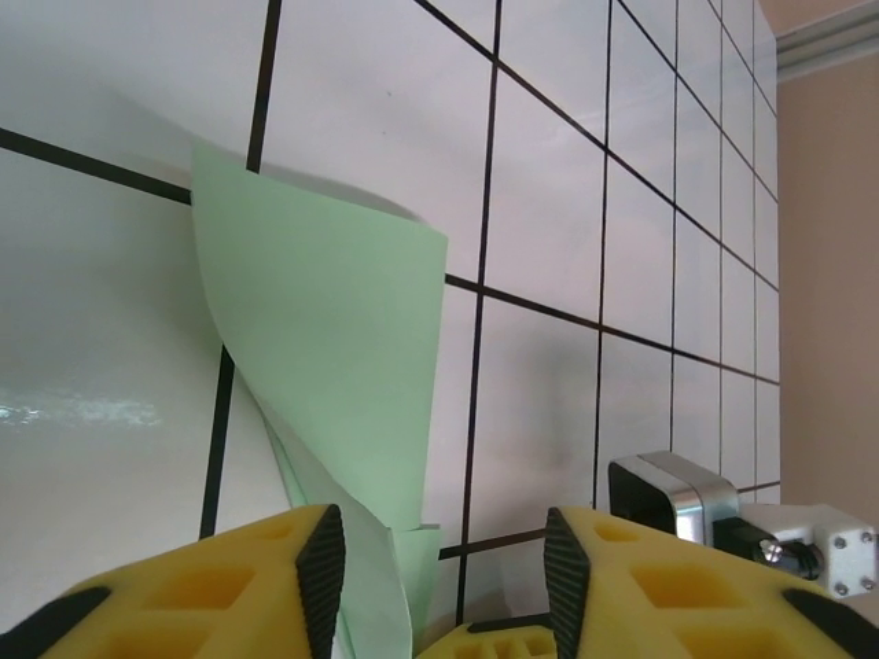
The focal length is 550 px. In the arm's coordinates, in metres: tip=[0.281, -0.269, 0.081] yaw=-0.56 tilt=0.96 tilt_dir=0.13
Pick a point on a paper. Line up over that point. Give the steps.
Paper: at (324, 287)
Spot straight below the gripper: (239, 478)
Error right in the picture ~ 0.025 m
Error up in the picture ~ 0.054 m
Picture right, in the arm's axes = (cos(yaw), sin(yaw)) = (cos(-0.56), sin(-0.56)) = (0.847, -0.531)
Picture up, in the arm's axes = (-sin(yaw), cos(yaw)) = (0.531, 0.847)
Move = error right * picture right + error up * picture up = 0.025 * (0.847, -0.531) + 0.054 * (0.531, 0.847) = (0.050, 0.032) m
New position = tip + move = (0.281, -0.269) + (0.050, 0.032) = (0.331, -0.237) m
Distance to move = sqrt(0.050**2 + 0.032**2) = 0.059 m
Lined up before the move (within 0.02 m)? 0.059 >= 0.02, so no
